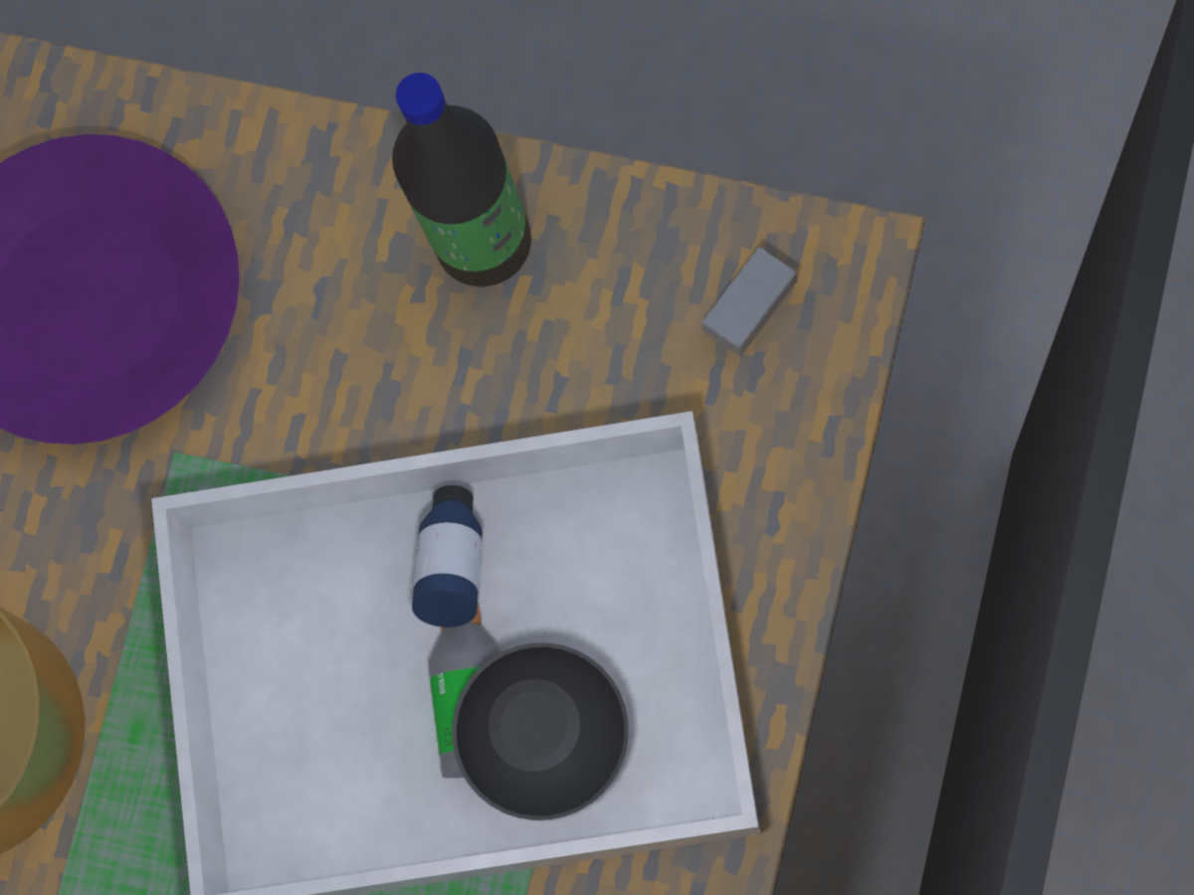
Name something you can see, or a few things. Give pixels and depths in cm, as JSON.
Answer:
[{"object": "bottle", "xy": [459, 186], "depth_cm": 159.6}]

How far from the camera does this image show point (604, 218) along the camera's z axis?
1.794 metres

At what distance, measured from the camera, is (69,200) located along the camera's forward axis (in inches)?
72.12

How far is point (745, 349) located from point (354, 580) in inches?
13.49

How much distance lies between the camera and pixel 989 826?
1.390 m

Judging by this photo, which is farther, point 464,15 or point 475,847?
point 464,15

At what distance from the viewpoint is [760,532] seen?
172.6cm

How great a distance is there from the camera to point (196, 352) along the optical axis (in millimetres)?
1782

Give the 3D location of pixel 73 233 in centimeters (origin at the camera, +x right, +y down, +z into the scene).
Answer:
(-41.3, -16.9, 182.8)

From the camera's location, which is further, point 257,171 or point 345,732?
point 257,171

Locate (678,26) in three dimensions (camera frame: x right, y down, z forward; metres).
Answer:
(0.091, -0.474, 2.609)

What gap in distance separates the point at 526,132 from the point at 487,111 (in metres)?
0.052

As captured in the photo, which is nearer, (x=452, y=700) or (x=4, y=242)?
(x=452, y=700)

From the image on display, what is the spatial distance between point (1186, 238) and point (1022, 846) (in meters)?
1.457

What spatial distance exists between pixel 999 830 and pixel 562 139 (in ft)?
4.727

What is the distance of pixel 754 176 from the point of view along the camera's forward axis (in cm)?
256.0

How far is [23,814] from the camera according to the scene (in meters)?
1.668

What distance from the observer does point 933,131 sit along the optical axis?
2553mm
